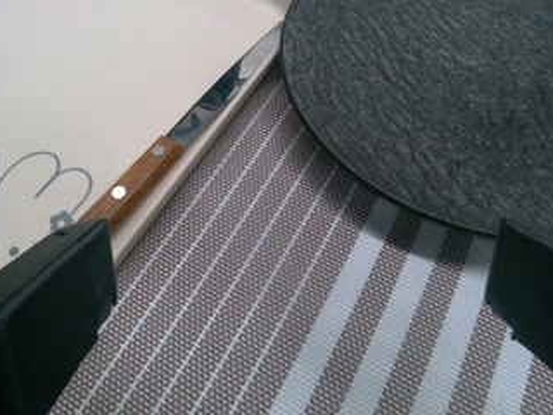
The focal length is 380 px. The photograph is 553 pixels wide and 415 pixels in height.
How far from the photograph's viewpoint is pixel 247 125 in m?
0.197

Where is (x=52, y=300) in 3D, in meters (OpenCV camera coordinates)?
(-0.040, 0.017, 0.066)

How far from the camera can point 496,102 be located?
189mm

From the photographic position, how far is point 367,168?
0.161m

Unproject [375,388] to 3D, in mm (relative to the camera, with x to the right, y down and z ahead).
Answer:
(38, 68, 142)

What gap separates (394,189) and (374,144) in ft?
0.086

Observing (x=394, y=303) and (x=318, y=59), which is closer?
(x=394, y=303)

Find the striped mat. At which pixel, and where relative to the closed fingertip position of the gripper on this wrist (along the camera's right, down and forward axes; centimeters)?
(261, 329), offset (-1.1, 4.1, 4.0)

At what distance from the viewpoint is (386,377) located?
0.473 ft

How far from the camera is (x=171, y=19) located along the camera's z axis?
0.764 ft

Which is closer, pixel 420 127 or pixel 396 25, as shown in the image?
pixel 420 127

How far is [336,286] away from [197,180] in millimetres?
82

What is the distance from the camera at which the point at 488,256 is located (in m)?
0.165

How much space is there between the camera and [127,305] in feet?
0.514

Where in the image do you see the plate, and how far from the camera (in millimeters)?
(484, 104), 189 millimeters

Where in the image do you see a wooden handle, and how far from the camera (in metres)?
[132, 187], 0.169 metres

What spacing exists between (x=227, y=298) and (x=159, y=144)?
81mm

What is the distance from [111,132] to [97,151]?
0.042 feet

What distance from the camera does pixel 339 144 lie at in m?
0.166

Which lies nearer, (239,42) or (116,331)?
(116,331)
